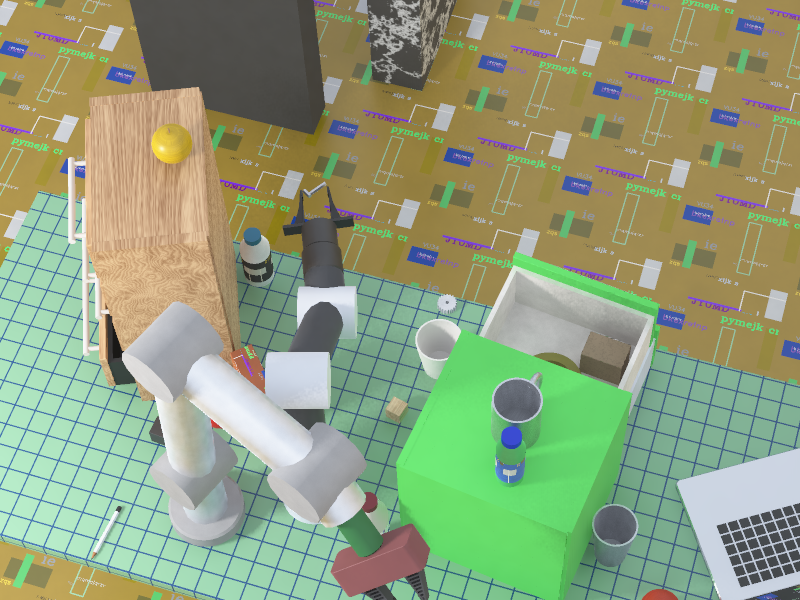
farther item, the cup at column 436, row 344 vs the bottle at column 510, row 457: the cup
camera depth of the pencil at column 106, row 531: 2.94 m
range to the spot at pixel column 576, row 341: 2.93 m
